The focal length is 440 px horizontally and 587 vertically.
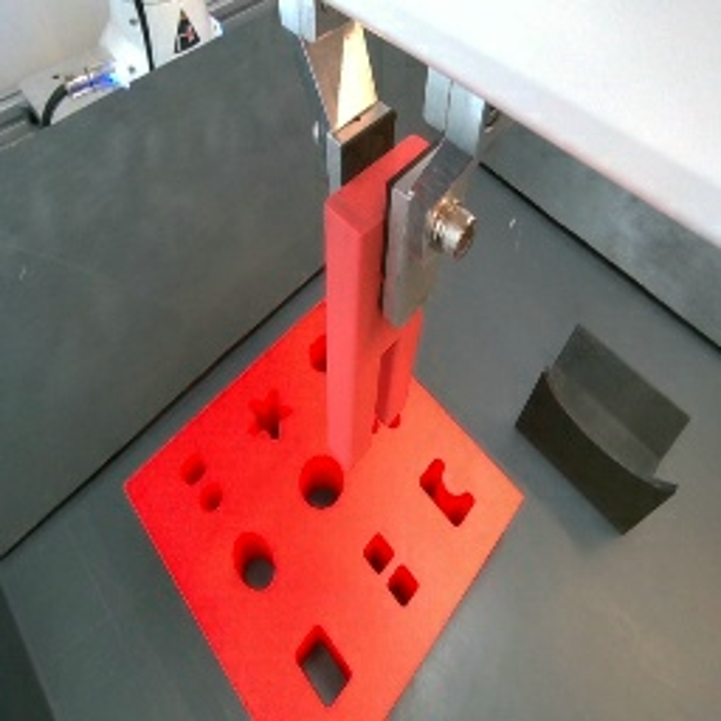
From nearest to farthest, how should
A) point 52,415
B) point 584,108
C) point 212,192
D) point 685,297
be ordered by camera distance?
point 584,108
point 52,415
point 212,192
point 685,297

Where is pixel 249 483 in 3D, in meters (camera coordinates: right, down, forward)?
(-0.082, 0.072, 0.354)

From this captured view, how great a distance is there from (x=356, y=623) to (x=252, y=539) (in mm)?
94

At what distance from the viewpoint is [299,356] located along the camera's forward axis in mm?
409

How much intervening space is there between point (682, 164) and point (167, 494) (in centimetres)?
35.8

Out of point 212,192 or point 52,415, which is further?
point 212,192

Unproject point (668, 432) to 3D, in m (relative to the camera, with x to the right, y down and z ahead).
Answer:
(0.303, 0.049, 0.418)

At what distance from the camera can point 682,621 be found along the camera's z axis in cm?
36.8

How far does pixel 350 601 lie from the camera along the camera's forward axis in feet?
1.045

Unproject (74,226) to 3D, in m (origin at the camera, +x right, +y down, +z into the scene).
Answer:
(-0.233, -0.086, 0.367)

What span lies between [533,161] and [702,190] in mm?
587

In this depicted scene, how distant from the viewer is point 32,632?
0.346 meters

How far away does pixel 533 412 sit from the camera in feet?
1.357

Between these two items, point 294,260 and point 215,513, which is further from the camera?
point 294,260

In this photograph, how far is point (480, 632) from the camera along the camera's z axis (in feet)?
1.176

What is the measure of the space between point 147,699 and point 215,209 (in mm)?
324

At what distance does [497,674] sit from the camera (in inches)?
13.61

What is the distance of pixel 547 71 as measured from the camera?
2.71 inches

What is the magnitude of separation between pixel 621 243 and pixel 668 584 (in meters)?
0.303

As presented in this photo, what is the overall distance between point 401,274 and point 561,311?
446 mm

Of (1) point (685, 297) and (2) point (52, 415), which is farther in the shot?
(1) point (685, 297)

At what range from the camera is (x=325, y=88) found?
4.86 inches

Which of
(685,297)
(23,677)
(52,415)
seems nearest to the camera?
(23,677)
